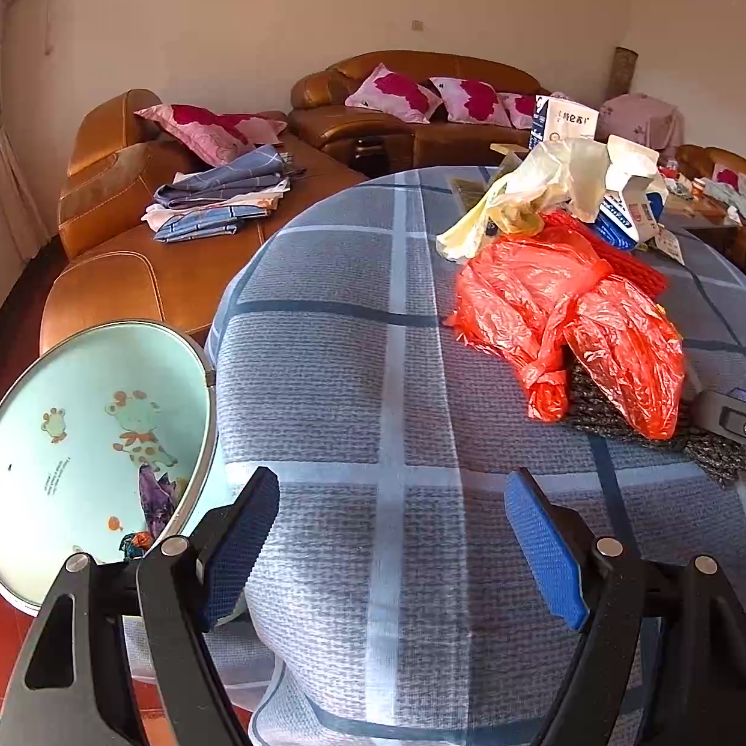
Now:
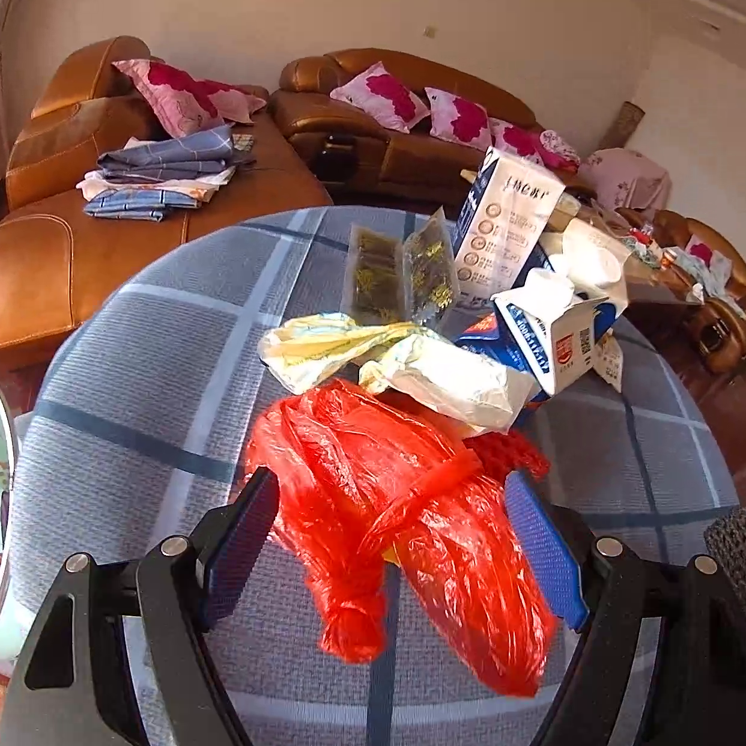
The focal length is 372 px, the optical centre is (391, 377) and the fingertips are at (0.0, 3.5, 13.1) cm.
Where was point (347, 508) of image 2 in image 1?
[530, 317]
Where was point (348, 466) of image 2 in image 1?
[524, 289]
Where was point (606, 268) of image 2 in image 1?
[645, 166]
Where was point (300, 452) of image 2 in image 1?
[490, 289]
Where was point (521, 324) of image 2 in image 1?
[602, 202]
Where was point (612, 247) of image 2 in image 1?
[643, 152]
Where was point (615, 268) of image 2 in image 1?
[650, 166]
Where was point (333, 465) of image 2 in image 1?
[514, 292]
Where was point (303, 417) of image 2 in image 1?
[486, 265]
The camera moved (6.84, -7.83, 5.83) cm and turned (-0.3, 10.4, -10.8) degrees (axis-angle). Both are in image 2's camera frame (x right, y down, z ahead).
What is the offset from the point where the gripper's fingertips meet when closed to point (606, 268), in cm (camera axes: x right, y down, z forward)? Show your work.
Same point in image 1: (645, 166)
Lens distortion: too large to triangulate
Estimated depth ≈ 23.5 cm
Right of the camera ≈ 16.1 cm
Down from the camera ≈ -8.2 cm
Offset = (right, down, depth) - fingertips = (16.1, -8.2, 23.5) - (0.0, 3.5, 13.1) = (16.1, -11.7, 10.4) cm
Between the fingers? no
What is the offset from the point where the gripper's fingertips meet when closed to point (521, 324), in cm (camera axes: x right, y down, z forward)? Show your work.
Same point in image 1: (602, 202)
Lens distortion: too large to triangulate
Estimated depth ≈ 19.5 cm
Right of the camera ≈ 7.2 cm
Down from the camera ≈ -2.9 cm
Offset = (right, down, depth) - fingertips = (7.2, -2.9, 19.5) - (0.0, 3.5, 13.1) = (7.2, -6.4, 6.4) cm
Between the fingers? no
